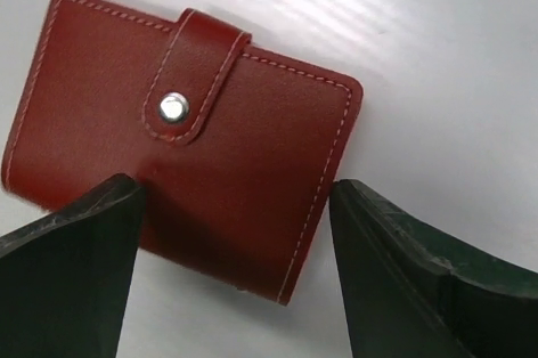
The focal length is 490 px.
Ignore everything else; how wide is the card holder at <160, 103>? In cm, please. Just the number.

6.0

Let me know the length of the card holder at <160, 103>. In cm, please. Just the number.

9.9

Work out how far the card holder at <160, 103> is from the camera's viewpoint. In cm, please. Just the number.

14.6

